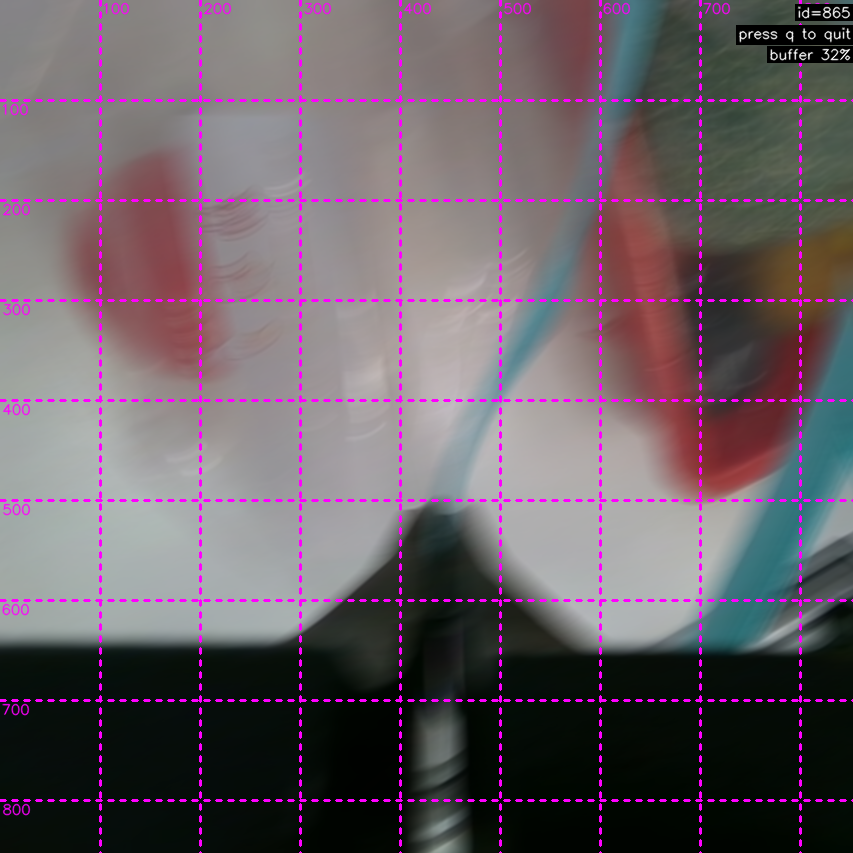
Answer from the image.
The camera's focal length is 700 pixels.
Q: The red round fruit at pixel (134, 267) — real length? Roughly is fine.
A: 8cm.
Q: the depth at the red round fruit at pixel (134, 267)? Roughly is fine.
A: 28cm.
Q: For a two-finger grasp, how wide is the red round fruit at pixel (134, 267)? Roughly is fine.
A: 5cm.
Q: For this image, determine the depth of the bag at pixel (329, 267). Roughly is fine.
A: 31cm.
